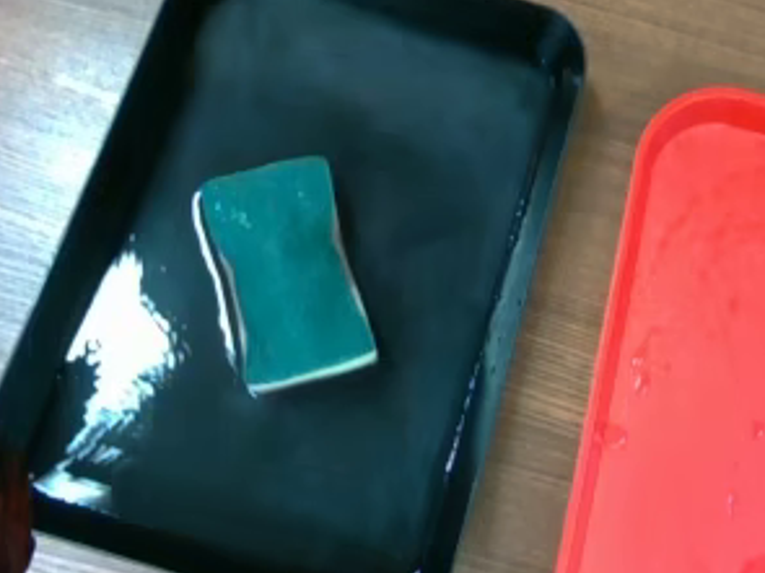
Question: Would a photo of the green sponge taken from the same distance as one of the tray located at (330, 53) show it smaller?
Answer: yes

Question: If a gripper is opened to exactly fit the green sponge and then used on the tray located at (330, 53), would the opening be too narrow or too wide?
Answer: too narrow

